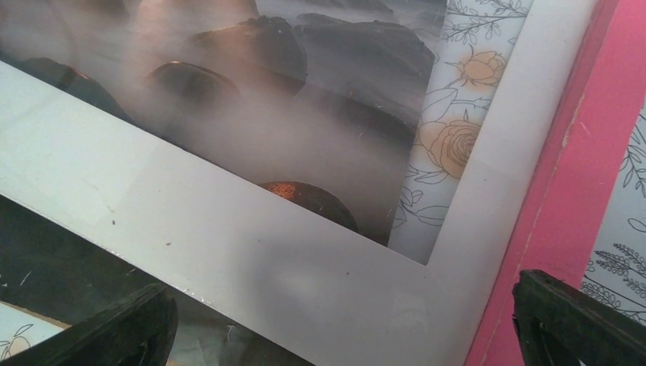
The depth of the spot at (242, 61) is fifteen centimetres.
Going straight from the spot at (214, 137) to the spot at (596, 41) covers sixteen centimetres.
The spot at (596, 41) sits thirteen centimetres from the camera.
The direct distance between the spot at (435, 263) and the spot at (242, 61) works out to twelve centimetres.
